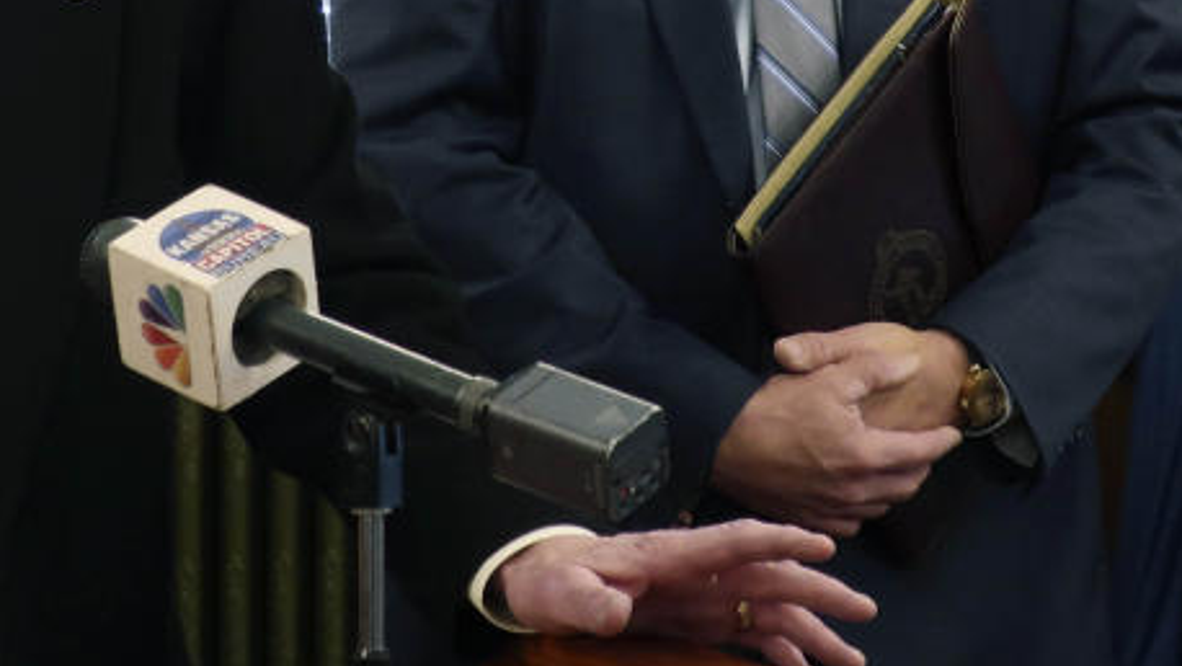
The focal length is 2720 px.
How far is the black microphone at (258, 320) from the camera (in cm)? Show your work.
Edges: (86, 241), (659, 494)
Actual size across the line of sight ≈ 25.2 cm
Apparent size = √((659 − 86)² + (494 − 241)²) = 626 px
Depth = focal length × actual size / apparent size = 2720 × 25.2 / 626 = 109.5 cm
